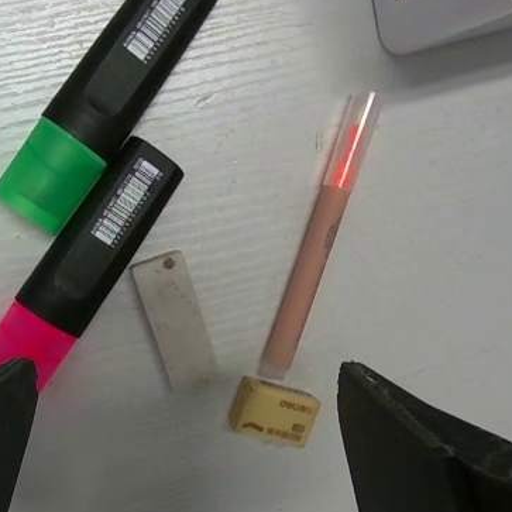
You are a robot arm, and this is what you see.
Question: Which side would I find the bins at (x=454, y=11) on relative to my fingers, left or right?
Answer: right

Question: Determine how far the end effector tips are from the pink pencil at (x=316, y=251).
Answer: roughly 9.6 centimeters

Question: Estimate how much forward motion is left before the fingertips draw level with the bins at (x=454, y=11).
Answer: roughly 10.2 centimeters

